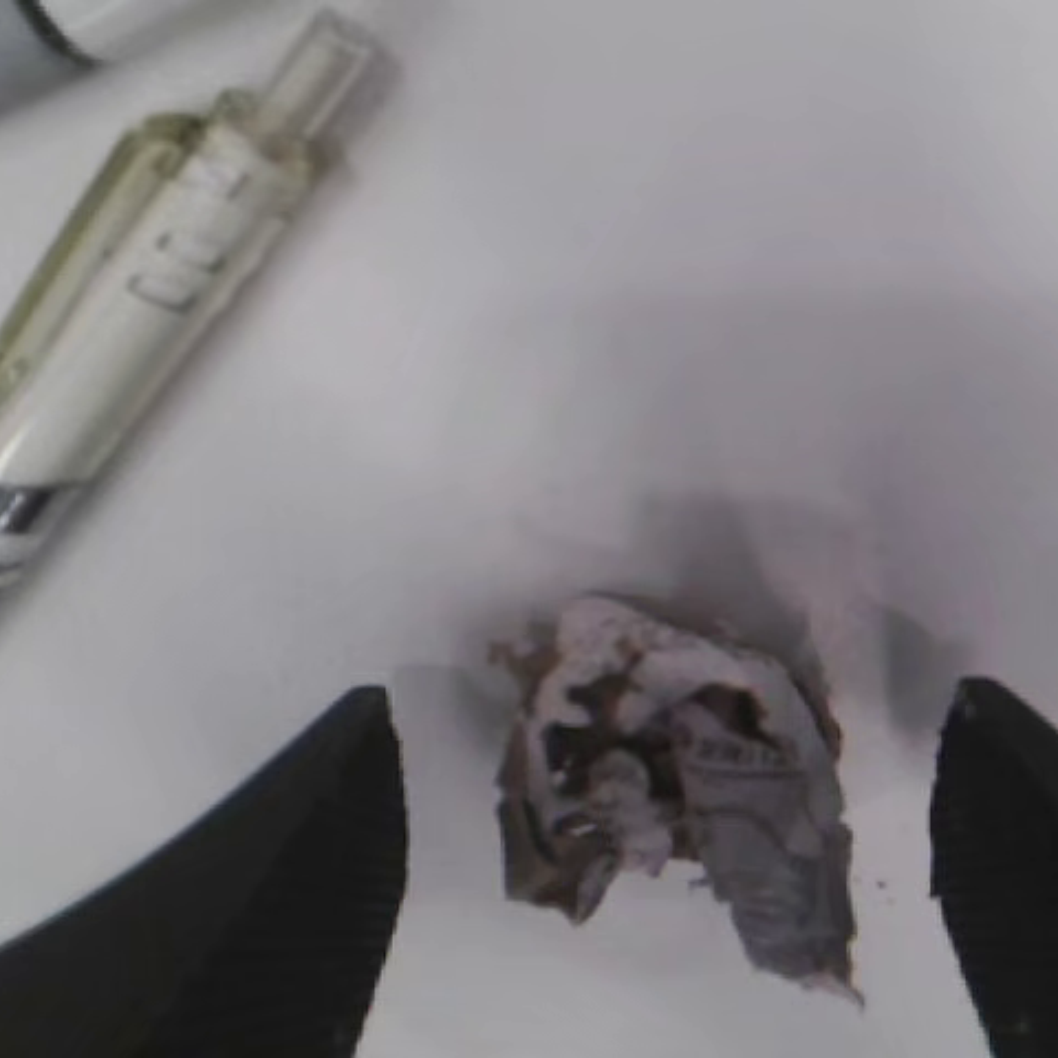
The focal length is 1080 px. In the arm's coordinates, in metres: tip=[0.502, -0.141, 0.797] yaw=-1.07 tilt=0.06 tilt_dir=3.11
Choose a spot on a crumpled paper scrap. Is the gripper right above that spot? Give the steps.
Crumpled paper scrap: pixel (668, 803)
Going straight down, the gripper lands at: (662, 714)
Gap right in the image: about 0.001 m
Gap up in the image: about 0.000 m
Image right, in the arm's axes = (cos(yaw), sin(yaw)) = (cos(-1.07), sin(-1.07)) = (0.480, -0.877)
Image up, in the arm's axes = (-sin(yaw), cos(yaw)) = (0.877, 0.480)
Move = gap right * image right + gap up * image up = 0.001 * (0.480, -0.877) + 0.000 * (0.877, 0.480) = (0.000, -0.001) m
New position = tip + move = (0.502, -0.141) + (0.000, -0.001) = (0.502, -0.142) m
Distance to move = sqrt(0.000^2 + (-0.001)^2) = 0.001 m
Lined up (within 0.02 m)? 0.001 < 0.02, so yes
